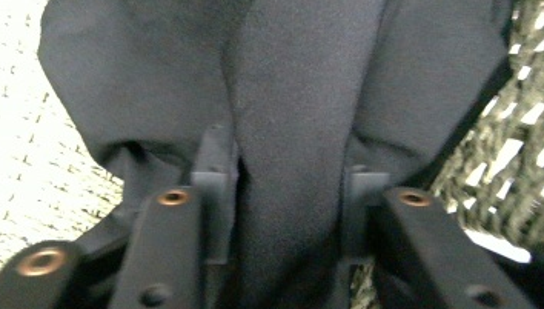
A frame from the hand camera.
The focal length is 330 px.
Prompt: Where along the depth axis is the basket located at (532, 140), counting from the camera, in centimetres? Leave out the unit.
Response: 10.4

Prompt: Give the depth of the point at (0, 185) relative to the camera. Measure in centimetres. Leave out the unit.
Response: 18.4

Prompt: Determine the additional camera distance of the point at (45, 151) over the point at (472, 219). Measure in centimetres. Leave out the unit.
Response: 7.0

